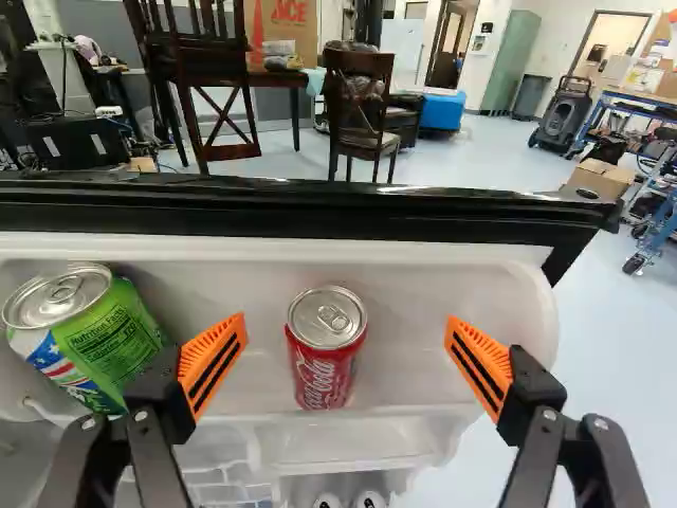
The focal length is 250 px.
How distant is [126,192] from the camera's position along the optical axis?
0.144m

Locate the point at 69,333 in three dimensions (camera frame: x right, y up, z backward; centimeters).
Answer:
(-15.3, -3.8, -13.4)

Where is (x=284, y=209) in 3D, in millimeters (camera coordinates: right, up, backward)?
(-40, 34, -155)

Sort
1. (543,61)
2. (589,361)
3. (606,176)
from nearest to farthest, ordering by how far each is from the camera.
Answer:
(589,361) < (606,176) < (543,61)

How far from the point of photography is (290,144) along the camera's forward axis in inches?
117.73

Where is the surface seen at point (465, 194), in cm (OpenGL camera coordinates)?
(7.6, 4.5, -16.5)

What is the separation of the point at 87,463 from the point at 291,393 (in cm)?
17.2

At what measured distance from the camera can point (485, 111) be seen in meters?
5.045

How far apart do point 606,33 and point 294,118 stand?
17.055 feet

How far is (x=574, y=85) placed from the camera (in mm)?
3330

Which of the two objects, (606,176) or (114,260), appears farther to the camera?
(606,176)

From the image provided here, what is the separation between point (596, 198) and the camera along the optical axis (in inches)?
6.93

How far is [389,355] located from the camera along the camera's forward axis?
0.255m

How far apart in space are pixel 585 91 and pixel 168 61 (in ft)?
14.795

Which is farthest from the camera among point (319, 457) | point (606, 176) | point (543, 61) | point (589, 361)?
point (543, 61)

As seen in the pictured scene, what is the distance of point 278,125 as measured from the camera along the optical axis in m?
3.369

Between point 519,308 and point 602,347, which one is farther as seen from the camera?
point 602,347

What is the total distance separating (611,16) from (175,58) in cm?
615.4

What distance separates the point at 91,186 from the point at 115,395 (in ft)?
0.445

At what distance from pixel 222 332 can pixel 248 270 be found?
76 mm

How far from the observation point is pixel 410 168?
8.428 feet

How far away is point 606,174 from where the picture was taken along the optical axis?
199.4 cm

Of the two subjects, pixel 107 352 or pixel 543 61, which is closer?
pixel 107 352
